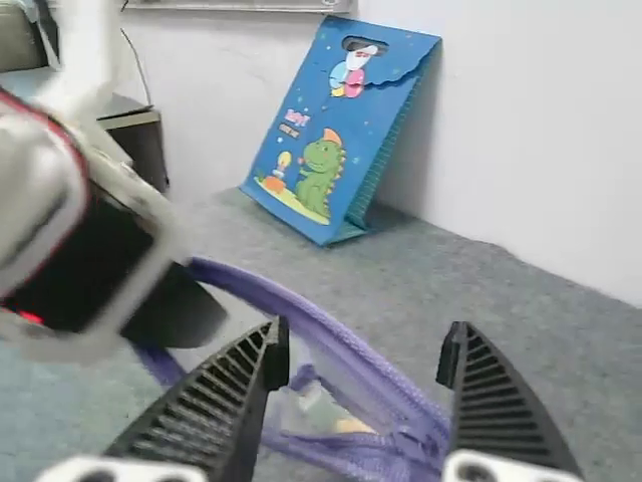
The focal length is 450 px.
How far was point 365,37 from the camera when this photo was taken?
0.605m

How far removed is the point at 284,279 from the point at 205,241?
12.6 centimetres

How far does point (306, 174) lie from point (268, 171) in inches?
2.96

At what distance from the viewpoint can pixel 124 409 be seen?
0.321 meters

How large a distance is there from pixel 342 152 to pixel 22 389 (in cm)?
39.1

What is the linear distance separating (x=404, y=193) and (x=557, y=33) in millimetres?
252

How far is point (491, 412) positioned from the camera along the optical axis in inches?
3.39

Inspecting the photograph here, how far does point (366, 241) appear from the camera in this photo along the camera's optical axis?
0.535 meters

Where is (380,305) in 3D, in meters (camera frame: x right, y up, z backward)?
(0.047, -0.061, -0.426)

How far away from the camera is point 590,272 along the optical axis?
1.489ft

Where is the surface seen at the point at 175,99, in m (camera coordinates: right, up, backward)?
(-0.398, 0.362, -1.159)

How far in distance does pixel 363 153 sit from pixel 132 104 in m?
1.055

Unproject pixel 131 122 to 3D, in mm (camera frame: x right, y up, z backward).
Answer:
(-558, 335, -1275)

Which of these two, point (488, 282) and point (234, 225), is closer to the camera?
point (488, 282)

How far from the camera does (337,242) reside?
53.1 centimetres

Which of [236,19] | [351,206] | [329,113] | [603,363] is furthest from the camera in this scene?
[236,19]

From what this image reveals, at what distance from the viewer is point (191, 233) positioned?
0.542 m

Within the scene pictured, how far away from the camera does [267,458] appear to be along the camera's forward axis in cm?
29.0

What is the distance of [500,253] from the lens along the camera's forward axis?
0.515m

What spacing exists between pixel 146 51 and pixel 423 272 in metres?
1.125

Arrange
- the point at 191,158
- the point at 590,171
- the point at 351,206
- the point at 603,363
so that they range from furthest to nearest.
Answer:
the point at 191,158
the point at 351,206
the point at 590,171
the point at 603,363

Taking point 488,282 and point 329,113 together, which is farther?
point 329,113

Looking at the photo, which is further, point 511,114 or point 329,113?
point 329,113
